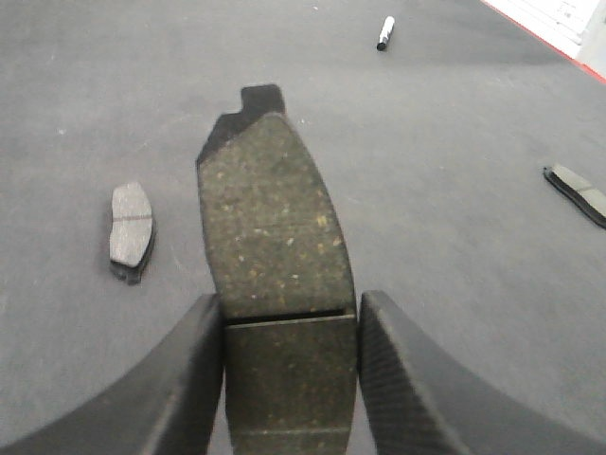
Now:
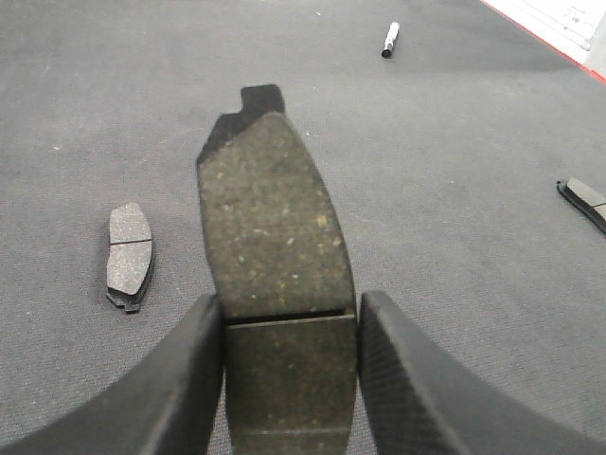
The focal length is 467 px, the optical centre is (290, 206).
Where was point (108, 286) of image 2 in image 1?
[110, 259]
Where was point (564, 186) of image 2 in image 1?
[550, 172]
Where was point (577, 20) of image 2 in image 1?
[569, 15]
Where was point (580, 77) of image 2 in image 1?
[571, 70]
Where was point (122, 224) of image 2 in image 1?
[124, 202]
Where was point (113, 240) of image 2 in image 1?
[115, 216]
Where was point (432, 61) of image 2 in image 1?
[426, 54]
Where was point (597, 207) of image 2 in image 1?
[581, 191]
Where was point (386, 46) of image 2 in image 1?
[381, 40]
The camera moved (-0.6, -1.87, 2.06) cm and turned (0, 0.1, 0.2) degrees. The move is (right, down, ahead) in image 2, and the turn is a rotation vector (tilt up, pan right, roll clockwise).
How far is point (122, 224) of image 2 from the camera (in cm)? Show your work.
Match in image 1: (124, 202)
Lens distortion: small
With the camera's turn undone = (124, 202) rotated by (0, -0.1, -0.2) degrees = (123, 203)
Shift in y = 203 - 224 = -21 px
Pixels from centre = 203 - 206 = -3 px
Depth = (focal length * move down - pixels from centre * move ahead) / shift = (467 * (-1.87) - (-3) * 2.06) / (-21) = (-873.29 - (-6.18)) / (-21) = -867.11 / (-21) = 41.3 cm
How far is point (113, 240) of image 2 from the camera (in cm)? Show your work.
Match in image 1: (115, 216)
Lens distortion: small
With the camera's turn undone = (115, 216) rotated by (0, -0.1, -0.2) degrees = (114, 217)
Shift in y = 217 - 240 = -23 px
Pixels from centre = 217 - 206 = 11 px
Depth = (focal length * move down - pixels from centre * move ahead) / shift = (467 * (-1.87) - 11 * 2.06) / (-23) = (-873.29 - 22.66) / (-23) = -895.95 / (-23) = 39.0 cm
